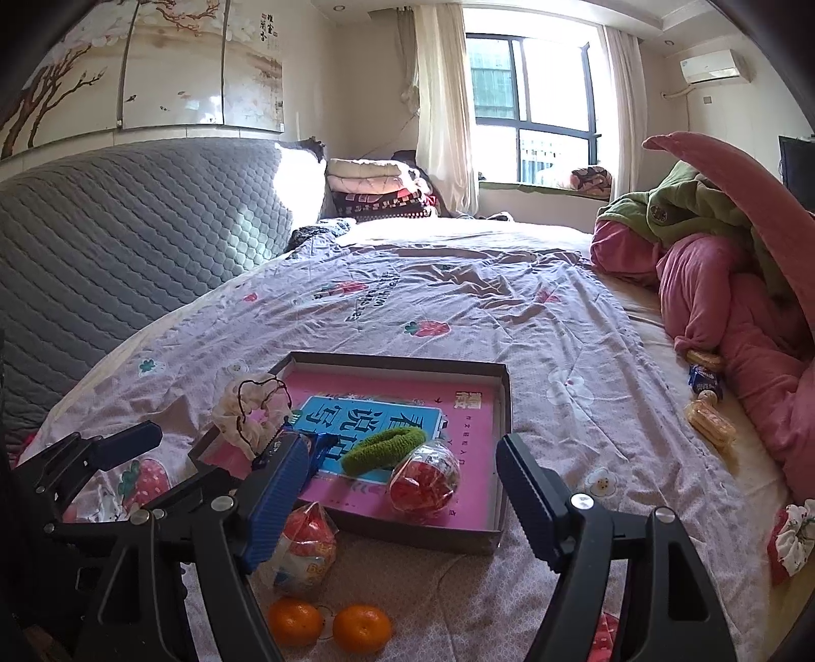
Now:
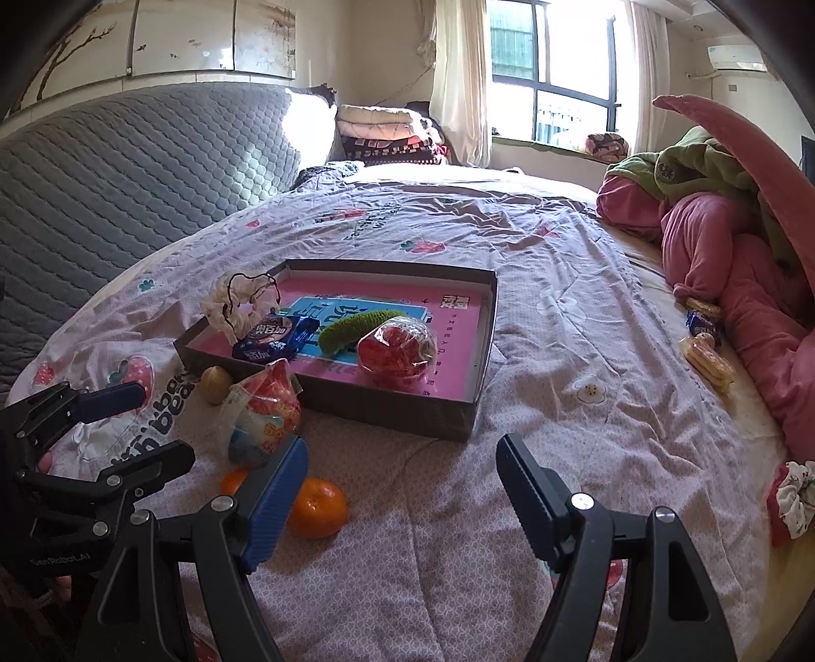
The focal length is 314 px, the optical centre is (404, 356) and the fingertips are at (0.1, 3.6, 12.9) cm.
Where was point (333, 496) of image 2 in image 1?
[379, 620]
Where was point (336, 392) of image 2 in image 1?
[367, 523]
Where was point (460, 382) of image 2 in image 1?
[482, 497]
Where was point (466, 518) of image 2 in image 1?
[498, 627]
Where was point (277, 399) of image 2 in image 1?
[316, 541]
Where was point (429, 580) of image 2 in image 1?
out of view
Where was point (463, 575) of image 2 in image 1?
out of view
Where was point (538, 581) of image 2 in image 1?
out of view
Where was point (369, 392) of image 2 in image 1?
[400, 525]
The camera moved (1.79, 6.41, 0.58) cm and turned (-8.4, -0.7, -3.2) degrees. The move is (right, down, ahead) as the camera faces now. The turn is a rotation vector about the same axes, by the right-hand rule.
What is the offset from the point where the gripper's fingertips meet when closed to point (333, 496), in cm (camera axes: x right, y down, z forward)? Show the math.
Match in image 1: (379, 620)
Lens distortion: too large to triangulate
Depth: about 16.4 cm
Right of the camera: about -4.1 cm
Down from the camera: about 8.0 cm
From the fingertips = (right, down, depth) - fingertips = (-4.1, 8.0, 16.4) - (0.1, 3.6, 12.9) = (-4.2, 4.4, 3.5) cm
Would closing now pinch that exact spot? no
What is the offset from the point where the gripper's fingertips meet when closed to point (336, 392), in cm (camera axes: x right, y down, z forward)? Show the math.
Match in image 1: (367, 523)
Lens distortion: too large to triangulate
Depth: about 21.4 cm
Right of the camera = (x - centre x) * depth / focal length = (336 - 404) * 21.4 / 314 = -4.6 cm
Down from the camera = (y - centre y) * depth / focal length = (392 - 356) * 21.4 / 314 = 2.5 cm
From the fingertips = (right, down, depth) - fingertips = (-4.6, 2.5, 21.4) - (0.1, 3.6, 12.9) = (-4.7, -1.1, 8.5) cm
Would closing now pinch that exact spot? no
